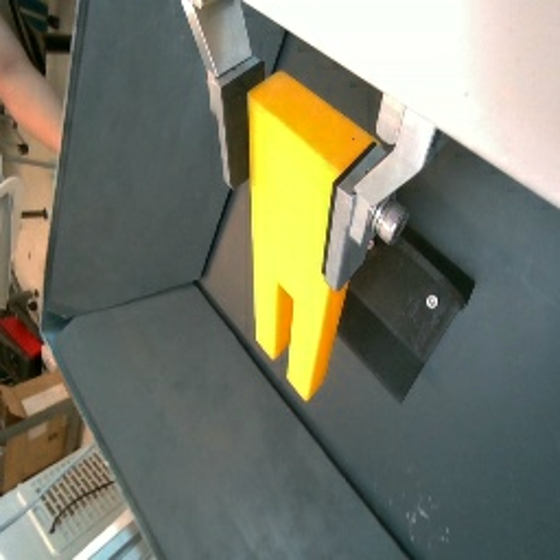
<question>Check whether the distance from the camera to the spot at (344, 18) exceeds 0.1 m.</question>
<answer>No.</answer>
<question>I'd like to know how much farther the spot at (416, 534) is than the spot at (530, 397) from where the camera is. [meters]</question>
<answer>0.074 m.</answer>
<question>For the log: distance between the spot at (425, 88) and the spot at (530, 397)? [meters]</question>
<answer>0.323 m.</answer>
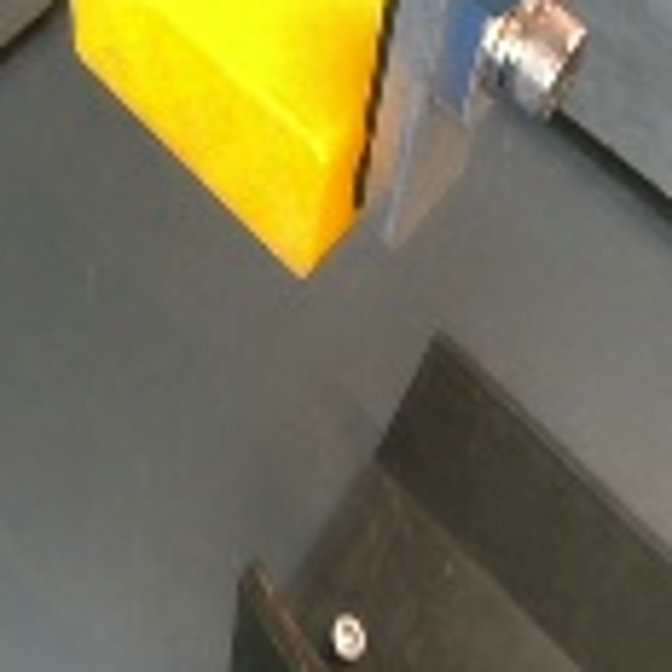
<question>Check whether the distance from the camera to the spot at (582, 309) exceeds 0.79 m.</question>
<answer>No.</answer>
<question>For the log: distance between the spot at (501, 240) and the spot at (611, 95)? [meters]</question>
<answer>0.066 m.</answer>
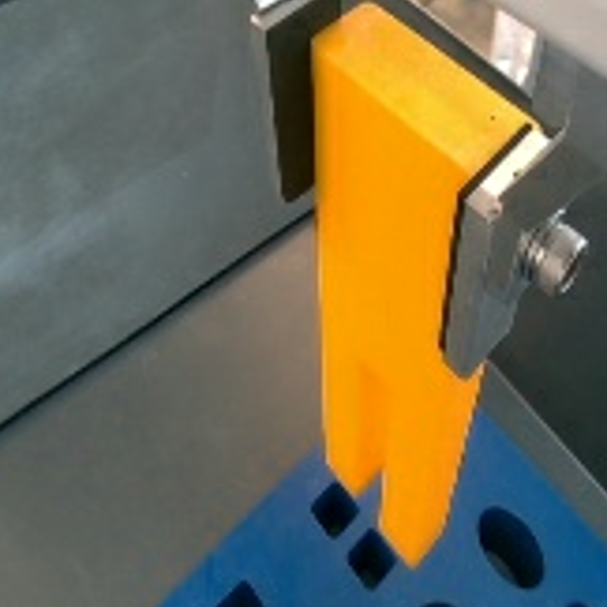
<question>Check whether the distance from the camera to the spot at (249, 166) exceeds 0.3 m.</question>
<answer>Yes.</answer>
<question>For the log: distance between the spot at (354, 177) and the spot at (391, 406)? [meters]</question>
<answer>0.060 m.</answer>
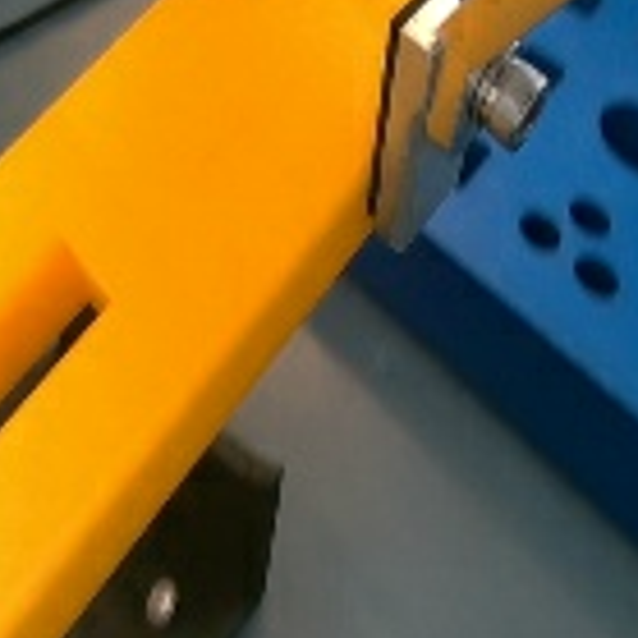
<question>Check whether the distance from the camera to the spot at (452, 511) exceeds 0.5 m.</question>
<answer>No.</answer>
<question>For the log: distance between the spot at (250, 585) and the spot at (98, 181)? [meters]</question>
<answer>0.171 m.</answer>
